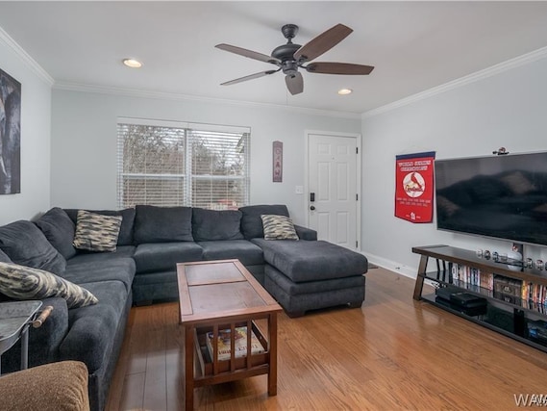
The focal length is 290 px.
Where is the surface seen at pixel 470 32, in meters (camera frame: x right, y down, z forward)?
(1.56, -1.37, 2.35)

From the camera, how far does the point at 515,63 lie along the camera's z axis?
9.32 ft

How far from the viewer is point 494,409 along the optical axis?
5.34 ft

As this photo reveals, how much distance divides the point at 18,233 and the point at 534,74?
4.52 metres

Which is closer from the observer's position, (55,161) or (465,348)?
(465,348)

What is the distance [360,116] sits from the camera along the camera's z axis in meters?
4.97

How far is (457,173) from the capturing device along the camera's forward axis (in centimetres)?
315

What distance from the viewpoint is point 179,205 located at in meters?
4.06

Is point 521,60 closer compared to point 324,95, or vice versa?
point 521,60

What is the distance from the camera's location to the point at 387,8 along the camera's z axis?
2034 millimetres

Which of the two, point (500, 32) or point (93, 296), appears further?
point (500, 32)

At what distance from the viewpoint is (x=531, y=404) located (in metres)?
1.67

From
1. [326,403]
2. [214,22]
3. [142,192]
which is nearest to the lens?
[326,403]

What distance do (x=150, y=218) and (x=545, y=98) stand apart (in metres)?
4.17

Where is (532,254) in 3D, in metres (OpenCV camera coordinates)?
(2.38, 0.45, 2.74)

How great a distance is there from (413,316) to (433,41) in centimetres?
245

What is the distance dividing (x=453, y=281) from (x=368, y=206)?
206 cm

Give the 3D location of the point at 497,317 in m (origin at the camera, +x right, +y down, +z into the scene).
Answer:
(2.02, 1.01, 2.69)

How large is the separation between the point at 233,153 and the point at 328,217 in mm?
1843

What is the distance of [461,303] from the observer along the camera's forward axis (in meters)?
2.80

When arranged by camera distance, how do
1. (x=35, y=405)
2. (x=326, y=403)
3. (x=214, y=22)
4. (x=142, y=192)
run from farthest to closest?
1. (x=142, y=192)
2. (x=214, y=22)
3. (x=326, y=403)
4. (x=35, y=405)

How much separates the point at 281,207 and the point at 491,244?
2510mm

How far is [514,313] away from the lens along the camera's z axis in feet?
8.44
